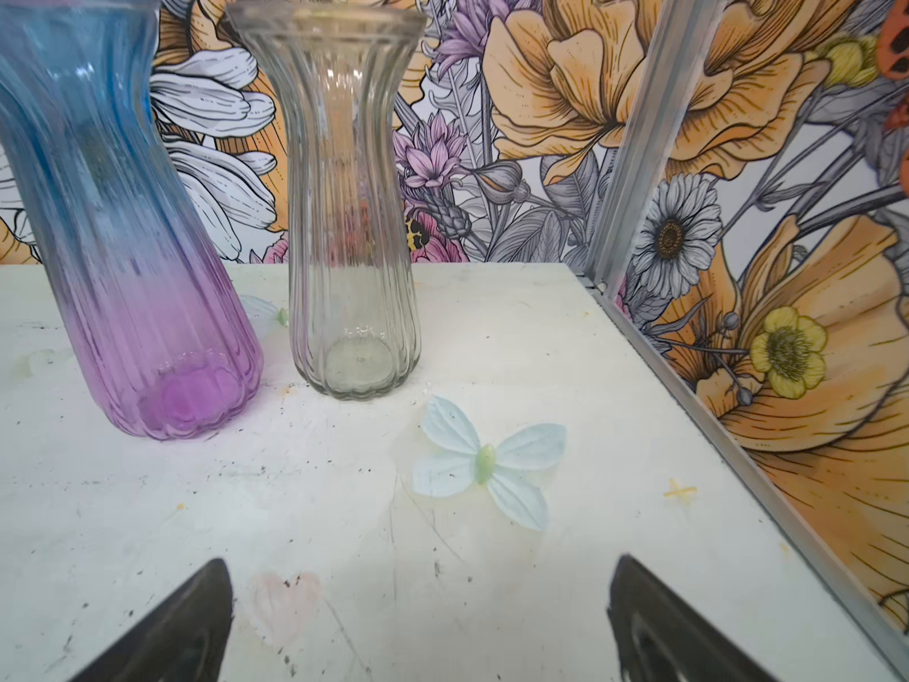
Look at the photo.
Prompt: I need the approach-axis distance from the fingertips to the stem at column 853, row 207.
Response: 0.205 meters or so.

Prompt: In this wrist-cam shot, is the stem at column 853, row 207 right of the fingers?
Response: yes

